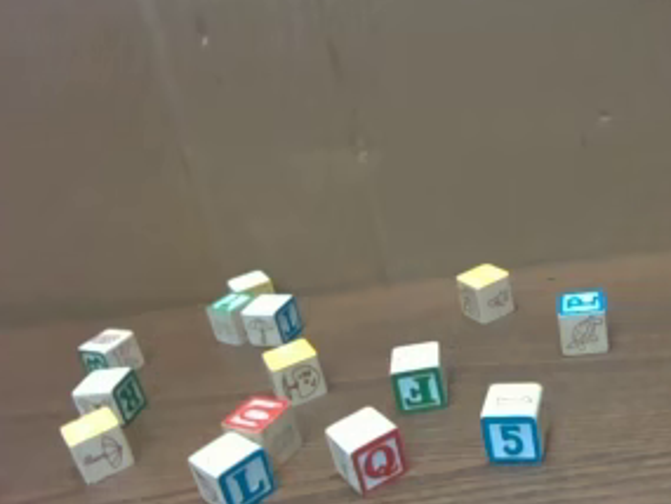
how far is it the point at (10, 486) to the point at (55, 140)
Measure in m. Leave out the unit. 0.31
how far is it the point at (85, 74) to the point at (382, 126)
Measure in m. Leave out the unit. 0.24
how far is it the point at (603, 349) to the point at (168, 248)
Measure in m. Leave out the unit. 0.40
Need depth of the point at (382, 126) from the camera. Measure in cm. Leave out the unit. 61
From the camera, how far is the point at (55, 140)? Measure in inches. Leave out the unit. 27
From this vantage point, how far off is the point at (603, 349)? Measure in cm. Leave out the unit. 46
